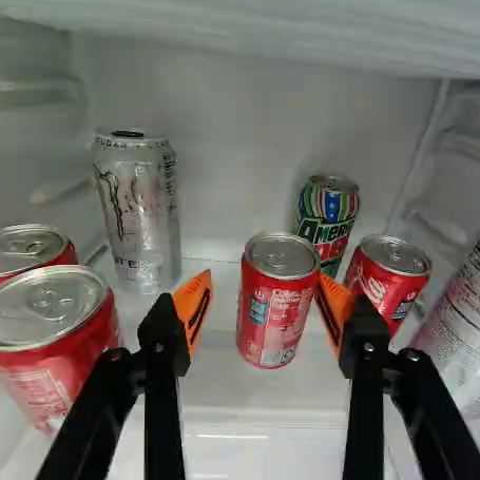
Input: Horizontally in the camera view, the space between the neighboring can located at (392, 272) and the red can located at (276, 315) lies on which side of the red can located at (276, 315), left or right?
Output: right
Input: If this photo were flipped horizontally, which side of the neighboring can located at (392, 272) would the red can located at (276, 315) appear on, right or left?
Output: right
